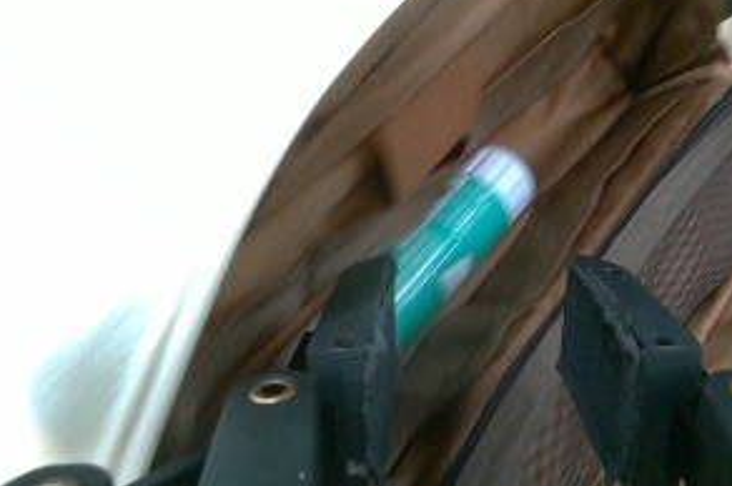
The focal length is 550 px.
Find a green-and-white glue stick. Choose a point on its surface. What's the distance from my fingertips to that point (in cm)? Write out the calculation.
Where the fingertips would meet: at (475, 301), depth: about 11.4 cm
Green-and-white glue stick: at (442, 251), depth: about 15.8 cm
Forward = object depth - fingertip depth = 15.8 - 11.4 = 4.4 cm
Right of the fingertips: about -0.6 cm
Down from the fingertips: about -1.2 cm
Straight-line distance = sqrt(forward^2 + right^2 + down^2) = sqrt(4.4^2 + (-0.6)^2 + (-1.2)^2) = 4.6 cm
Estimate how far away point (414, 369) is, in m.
0.155
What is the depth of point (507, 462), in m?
0.121
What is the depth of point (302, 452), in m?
0.060
